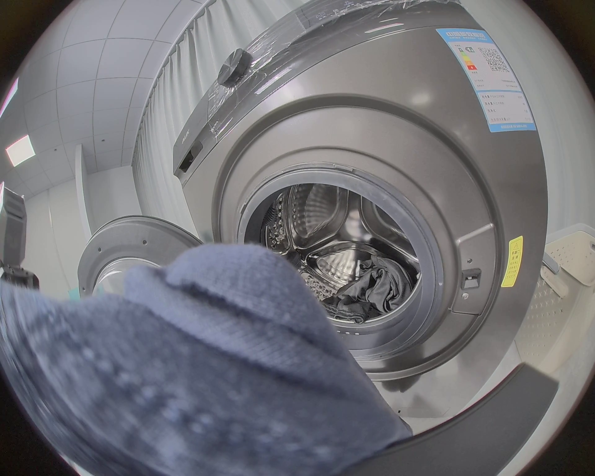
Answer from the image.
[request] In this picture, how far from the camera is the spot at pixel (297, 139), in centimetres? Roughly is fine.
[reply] 17 cm.
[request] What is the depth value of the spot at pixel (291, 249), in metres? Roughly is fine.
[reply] 0.61 m.
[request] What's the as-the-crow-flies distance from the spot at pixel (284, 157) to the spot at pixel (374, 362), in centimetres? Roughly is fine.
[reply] 34 cm.
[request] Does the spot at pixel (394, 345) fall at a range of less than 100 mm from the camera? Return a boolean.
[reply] False
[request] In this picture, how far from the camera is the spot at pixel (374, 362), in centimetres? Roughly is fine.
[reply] 22 cm.
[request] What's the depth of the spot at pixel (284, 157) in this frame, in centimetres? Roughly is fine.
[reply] 18 cm.
